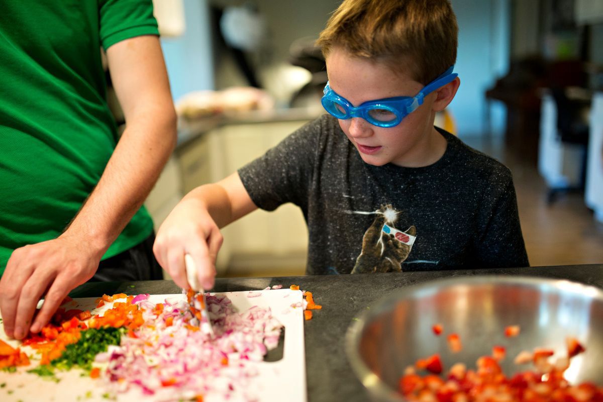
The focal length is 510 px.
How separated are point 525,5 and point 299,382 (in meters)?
8.99

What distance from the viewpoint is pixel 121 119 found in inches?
95.7

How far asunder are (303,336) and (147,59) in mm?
691

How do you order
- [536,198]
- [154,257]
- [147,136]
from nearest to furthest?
[147,136] → [154,257] → [536,198]

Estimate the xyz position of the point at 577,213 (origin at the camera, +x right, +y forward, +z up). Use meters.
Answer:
(2.28, 4.23, -0.11)

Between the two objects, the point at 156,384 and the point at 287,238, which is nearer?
the point at 156,384

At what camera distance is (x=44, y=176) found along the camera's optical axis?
3.36ft

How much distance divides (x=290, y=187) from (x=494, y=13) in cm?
823

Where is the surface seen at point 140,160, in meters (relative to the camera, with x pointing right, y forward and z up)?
(-0.32, 1.02, 0.08)

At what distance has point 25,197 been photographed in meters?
1.01

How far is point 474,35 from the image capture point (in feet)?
27.2

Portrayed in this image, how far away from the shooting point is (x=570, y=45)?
22.8 feet

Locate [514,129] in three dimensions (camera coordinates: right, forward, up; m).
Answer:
(3.14, 7.55, 1.05)

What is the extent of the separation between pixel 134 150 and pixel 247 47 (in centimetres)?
490

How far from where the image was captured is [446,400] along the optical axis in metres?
0.57

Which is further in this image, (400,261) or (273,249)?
(273,249)

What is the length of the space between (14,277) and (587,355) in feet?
2.67

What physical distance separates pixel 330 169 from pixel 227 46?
476 centimetres

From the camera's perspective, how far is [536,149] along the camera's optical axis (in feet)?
21.8

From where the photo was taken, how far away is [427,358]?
0.67 metres

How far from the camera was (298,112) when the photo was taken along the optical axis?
3.28 metres

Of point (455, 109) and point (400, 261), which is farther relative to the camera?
point (455, 109)

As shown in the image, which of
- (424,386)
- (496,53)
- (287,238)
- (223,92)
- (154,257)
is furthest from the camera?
(496,53)
